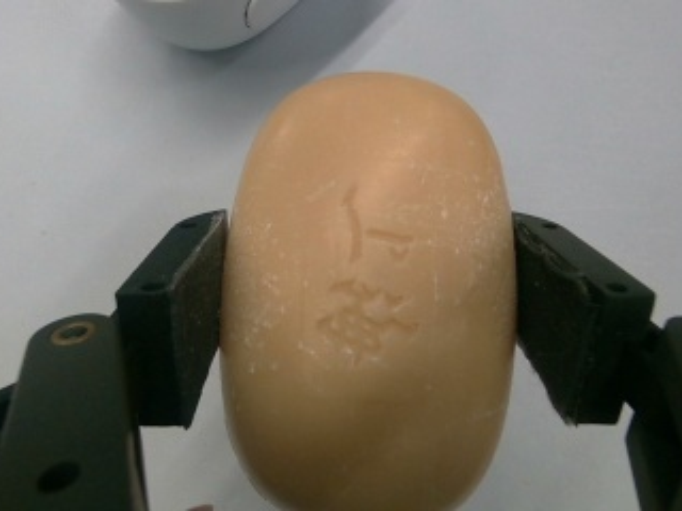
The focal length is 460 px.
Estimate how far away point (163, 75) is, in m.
0.201
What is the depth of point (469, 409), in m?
0.078
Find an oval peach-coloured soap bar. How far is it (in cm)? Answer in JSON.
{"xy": [369, 301], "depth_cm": 7.6}
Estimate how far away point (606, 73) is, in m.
0.197
